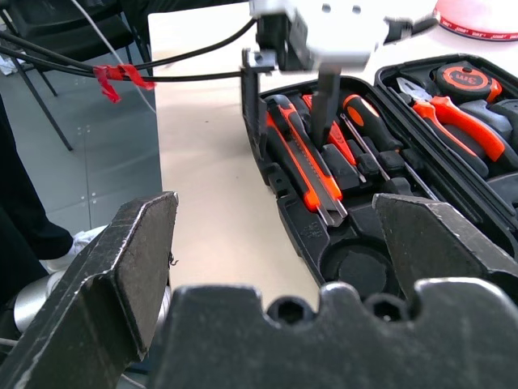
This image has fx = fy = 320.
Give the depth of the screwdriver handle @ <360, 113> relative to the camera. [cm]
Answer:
about 24.6 cm
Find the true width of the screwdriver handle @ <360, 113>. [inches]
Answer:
about 0.7 in
